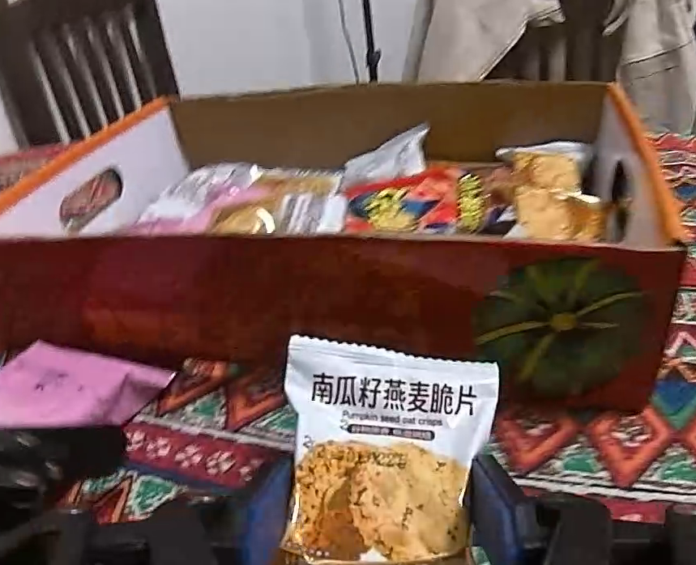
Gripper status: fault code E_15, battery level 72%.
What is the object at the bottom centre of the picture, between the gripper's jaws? A packet of pumpkin seed oat crisps
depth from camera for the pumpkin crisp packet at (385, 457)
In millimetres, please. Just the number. 126
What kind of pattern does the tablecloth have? A multicoloured geometric pattern
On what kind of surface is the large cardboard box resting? A table covered with a patterned cloth
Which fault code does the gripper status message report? The reported fault code is E_15.
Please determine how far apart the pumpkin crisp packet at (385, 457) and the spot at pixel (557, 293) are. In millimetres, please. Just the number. 82
